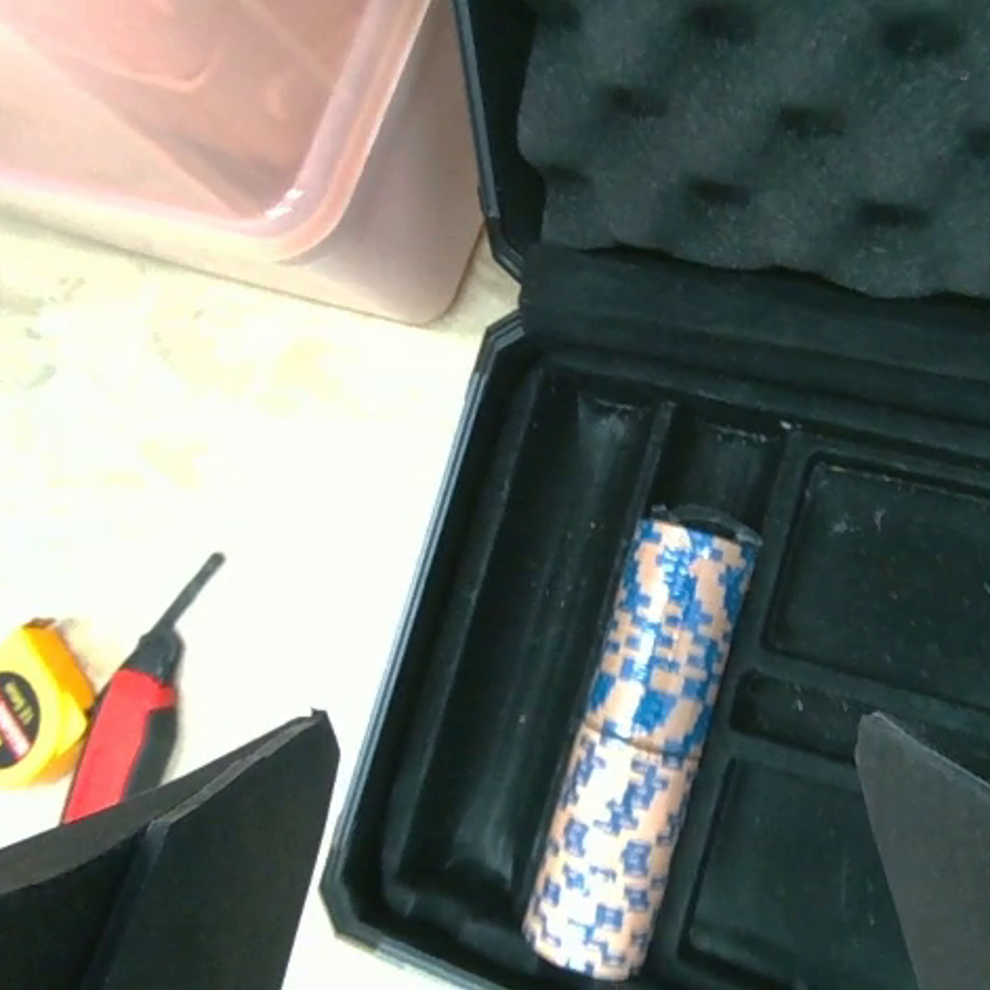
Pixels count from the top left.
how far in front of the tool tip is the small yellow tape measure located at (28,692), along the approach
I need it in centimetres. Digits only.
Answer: 14
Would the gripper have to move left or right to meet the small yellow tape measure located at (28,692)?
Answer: left
